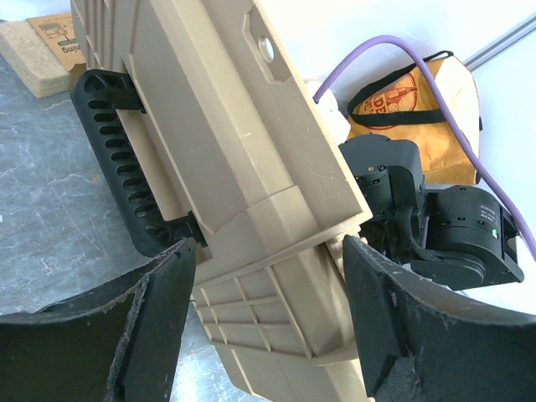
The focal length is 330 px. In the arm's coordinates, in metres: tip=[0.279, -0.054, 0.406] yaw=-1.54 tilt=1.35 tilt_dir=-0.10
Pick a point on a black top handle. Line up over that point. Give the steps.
Black top handle: at (117, 167)
Spot straight below the gripper: (127, 321)
Error right in the picture ≈ -0.066 m
Error up in the picture ≈ 0.065 m
Picture right, in the arm's axes = (cos(yaw), sin(yaw)) = (cos(-1.54), sin(-1.54)) = (0.031, -1.000)
Picture up, in the arm's axes = (-sin(yaw), cos(yaw)) = (1.000, 0.031)
Move = error right × picture right + error up × picture up = -0.066 × (0.031, -1.000) + 0.065 × (1.000, 0.031) = (0.063, 0.068) m
Goal = tip + move = (0.279, -0.054) + (0.063, 0.068) = (0.342, 0.014) m
Length of the move = √(0.063² + 0.068²) = 0.093 m
Lined up before moving (within 0.02 m)? 0.093 ≥ 0.02, so no
